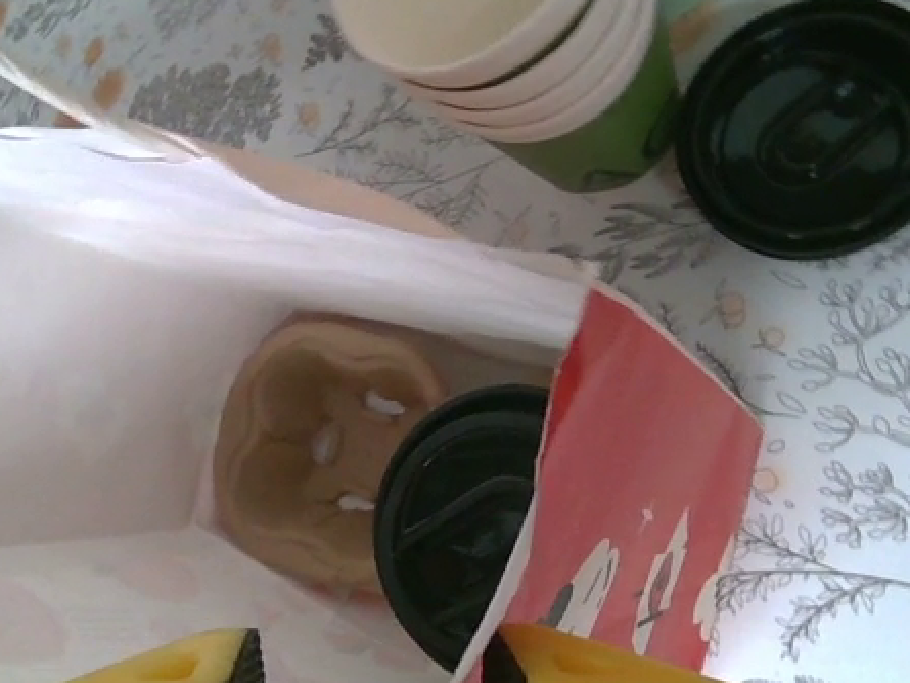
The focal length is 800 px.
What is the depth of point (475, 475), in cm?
23.5
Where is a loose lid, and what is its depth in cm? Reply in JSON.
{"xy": [819, 123], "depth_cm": 29.2}
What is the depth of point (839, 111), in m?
0.288
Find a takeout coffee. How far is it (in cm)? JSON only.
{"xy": [465, 512], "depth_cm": 23.4}
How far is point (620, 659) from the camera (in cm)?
7.9
